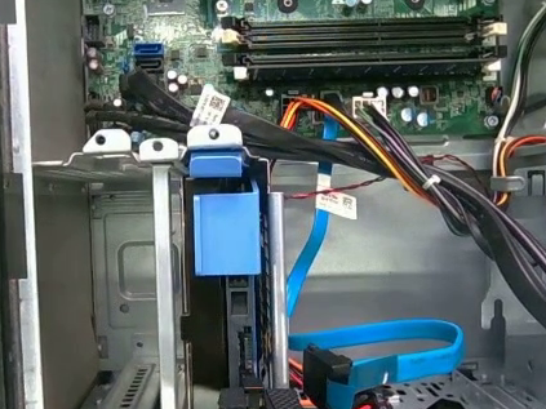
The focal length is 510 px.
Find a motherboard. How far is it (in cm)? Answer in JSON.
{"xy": [270, 1], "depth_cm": 30.1}
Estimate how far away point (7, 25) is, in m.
0.152
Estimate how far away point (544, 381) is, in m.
0.273
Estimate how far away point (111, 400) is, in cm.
25.5
